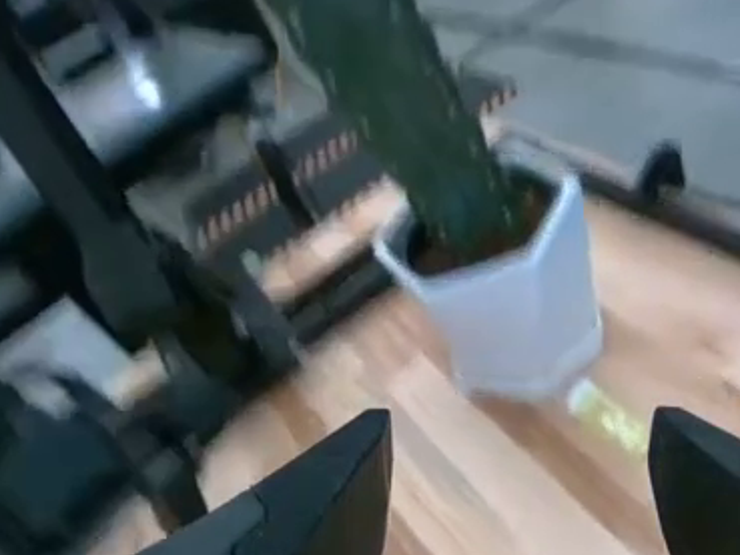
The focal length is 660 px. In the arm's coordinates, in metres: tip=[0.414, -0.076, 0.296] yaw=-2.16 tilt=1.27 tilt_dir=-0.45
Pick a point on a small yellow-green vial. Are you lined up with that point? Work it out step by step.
Small yellow-green vial: at (614, 421)
Going straight down, the gripper lands: below the picture
Error right in the picture: about -0.015 m
Error up in the picture: about 0.235 m
Picture right, in the arm's axes = (cos(yaw), sin(yaw)) = (cos(-2.16), sin(-2.16)) = (-0.556, -0.831)
Picture up, in the arm's axes = (-sin(yaw), cos(yaw)) = (0.831, -0.556)
Move = error right * picture right + error up * picture up = -0.015 * (-0.556, -0.831) + 0.235 * (0.831, -0.556) = (0.204, -0.118) m
Target = tip + move = (0.414, -0.076) + (0.204, -0.118) = (0.618, -0.194) m
Distance to move = sqrt(0.204^2 + (-0.118)^2) = 0.236 m
Lined up (within 0.02 m)? 0.236 >= 0.02, so no
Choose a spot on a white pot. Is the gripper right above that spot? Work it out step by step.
White pot: at (506, 303)
Going straight down, the gripper lands: below the picture
Error right in the picture: about -0.054 m
Error up in the picture: about 0.262 m
Picture right, in the arm's axes = (cos(yaw), sin(yaw)) = (cos(-2.16), sin(-2.16)) = (-0.556, -0.831)
Picture up, in the arm's axes = (-sin(yaw), cos(yaw)) = (0.831, -0.556)
Move = error right * picture right + error up * picture up = -0.054 * (-0.556, -0.831) + 0.262 * (0.831, -0.556) = (0.248, -0.101) m
Target = tip + move = (0.414, -0.076) + (0.248, -0.101) = (0.662, -0.177) m
Distance to move = sqrt(0.248^2 + (-0.101)^2) = 0.268 m
Lined up (within 0.02 m)? 0.268 >= 0.02, so no
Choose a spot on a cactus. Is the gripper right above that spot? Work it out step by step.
Cactus: at (398, 103)
Going straight down, the gripper lands: below the picture
Error right in the picture: about -0.062 m
Error up in the picture: about 0.269 m
Picture right, in the arm's axes = (cos(yaw), sin(yaw)) = (cos(-2.16), sin(-2.16)) = (-0.556, -0.831)
Picture up, in the arm's axes = (-sin(yaw), cos(yaw)) = (0.831, -0.556)
Move = error right * picture right + error up * picture up = -0.062 * (-0.556, -0.831) + 0.269 * (0.831, -0.556) = (0.258, -0.098) m
Target = tip + move = (0.414, -0.076) + (0.258, -0.098) = (0.672, -0.174) m
Distance to move = sqrt(0.258^2 + (-0.098)^2) = 0.276 m
Lined up (within 0.02 m)? 0.276 >= 0.02, so no
